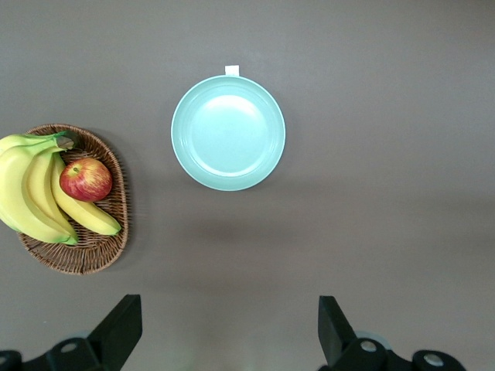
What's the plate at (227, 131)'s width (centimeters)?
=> around 19.7 cm
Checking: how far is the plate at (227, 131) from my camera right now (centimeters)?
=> around 53.6 cm
